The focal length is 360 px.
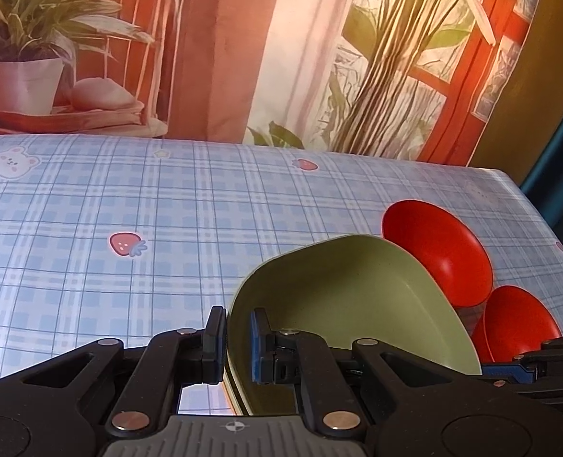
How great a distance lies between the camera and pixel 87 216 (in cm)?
27.1

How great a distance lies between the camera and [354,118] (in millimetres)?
509

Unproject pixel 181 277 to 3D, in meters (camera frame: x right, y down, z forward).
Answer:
(-0.073, 0.036, 0.257)

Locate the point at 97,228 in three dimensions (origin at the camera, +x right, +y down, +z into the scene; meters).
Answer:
(-0.149, 0.000, 0.265)

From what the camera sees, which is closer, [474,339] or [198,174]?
[474,339]

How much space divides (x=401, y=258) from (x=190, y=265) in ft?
0.505

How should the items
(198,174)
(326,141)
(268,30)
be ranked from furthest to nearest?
1. (326,141)
2. (268,30)
3. (198,174)

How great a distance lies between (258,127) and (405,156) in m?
0.245

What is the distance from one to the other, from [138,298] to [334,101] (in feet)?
1.255

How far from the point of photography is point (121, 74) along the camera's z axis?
40.1 cm

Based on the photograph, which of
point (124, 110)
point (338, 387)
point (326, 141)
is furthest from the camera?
point (326, 141)

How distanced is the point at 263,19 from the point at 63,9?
247mm

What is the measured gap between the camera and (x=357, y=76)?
45.5 cm

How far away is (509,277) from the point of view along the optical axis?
0.365 meters

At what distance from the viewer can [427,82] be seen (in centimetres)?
46.6

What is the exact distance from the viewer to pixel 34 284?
212mm

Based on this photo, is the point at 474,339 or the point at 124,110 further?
the point at 124,110

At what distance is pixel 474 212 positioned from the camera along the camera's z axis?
1.452ft

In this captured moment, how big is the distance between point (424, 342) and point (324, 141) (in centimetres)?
39.4

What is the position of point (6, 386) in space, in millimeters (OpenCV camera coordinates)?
(-58, 35, 55)

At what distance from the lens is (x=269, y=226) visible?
0.320m

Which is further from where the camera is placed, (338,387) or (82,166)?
(82,166)
